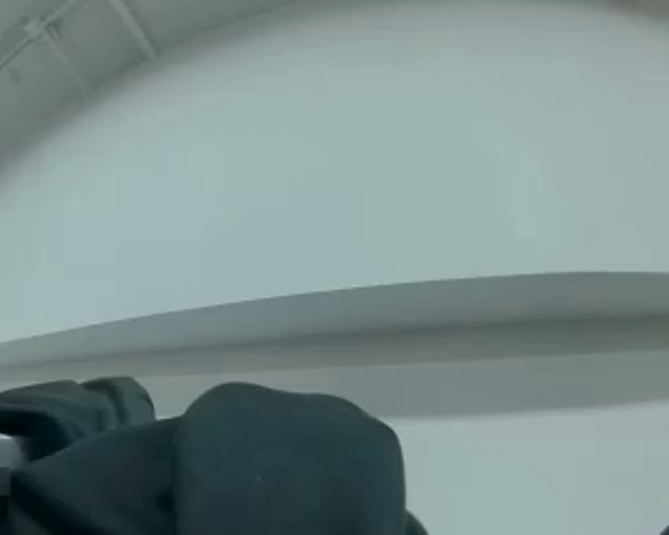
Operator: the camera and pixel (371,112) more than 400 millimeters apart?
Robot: Yes
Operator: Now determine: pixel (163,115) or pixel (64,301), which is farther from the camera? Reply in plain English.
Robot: It's pixel (163,115).
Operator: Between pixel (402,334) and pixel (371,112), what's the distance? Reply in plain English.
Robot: Roughly 458 millimeters.
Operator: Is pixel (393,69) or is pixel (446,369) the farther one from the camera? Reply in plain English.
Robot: I think pixel (393,69).
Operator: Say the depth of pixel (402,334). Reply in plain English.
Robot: Somewhere near 567 millimeters.
